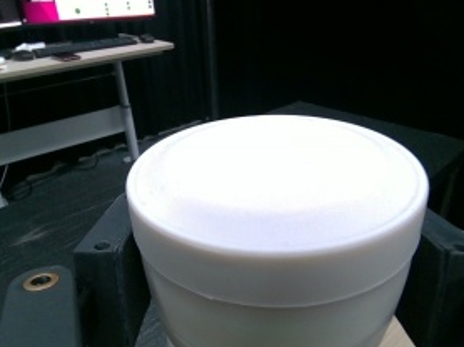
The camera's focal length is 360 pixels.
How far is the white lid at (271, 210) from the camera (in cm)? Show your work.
True size ≈ 5.3 cm
Edge pixels: (131, 210), (423, 210)
Size in the image = 423 - 131 = 292 px
Depth = focal length · true size / size in the image = 360 · 5.3 / 292 = 6.5 cm
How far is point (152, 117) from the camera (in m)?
1.990
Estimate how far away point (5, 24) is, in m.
1.381
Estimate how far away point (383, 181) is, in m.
0.070
